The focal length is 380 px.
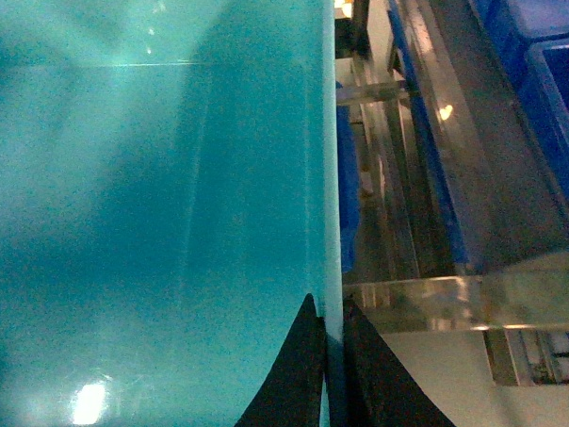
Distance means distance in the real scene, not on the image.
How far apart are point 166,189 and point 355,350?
0.533 ft

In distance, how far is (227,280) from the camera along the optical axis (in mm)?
189

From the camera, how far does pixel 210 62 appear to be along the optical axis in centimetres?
23.7

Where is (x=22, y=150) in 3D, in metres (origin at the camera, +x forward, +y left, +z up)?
(0.229, 0.156, 0.038)

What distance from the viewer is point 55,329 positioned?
0.190 metres

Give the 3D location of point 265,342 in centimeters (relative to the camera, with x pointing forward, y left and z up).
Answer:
(17.5, 0.9, -6.0)

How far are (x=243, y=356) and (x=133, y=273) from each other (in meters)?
0.072

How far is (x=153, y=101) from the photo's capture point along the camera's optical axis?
0.233 metres

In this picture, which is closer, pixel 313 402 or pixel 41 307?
pixel 313 402

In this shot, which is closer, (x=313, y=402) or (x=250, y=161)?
(x=313, y=402)

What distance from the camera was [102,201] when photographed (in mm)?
213

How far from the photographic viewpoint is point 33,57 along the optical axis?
9.57 inches

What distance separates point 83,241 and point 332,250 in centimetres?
16.3

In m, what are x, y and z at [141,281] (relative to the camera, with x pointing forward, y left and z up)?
(0.194, 0.073, -0.035)

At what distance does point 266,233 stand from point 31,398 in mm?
135

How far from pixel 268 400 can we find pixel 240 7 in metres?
0.199

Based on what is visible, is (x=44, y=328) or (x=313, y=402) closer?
(x=313, y=402)

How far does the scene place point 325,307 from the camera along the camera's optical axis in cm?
8.7

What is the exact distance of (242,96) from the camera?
0.228 meters

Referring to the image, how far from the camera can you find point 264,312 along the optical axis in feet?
0.593

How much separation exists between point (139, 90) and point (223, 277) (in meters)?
0.131
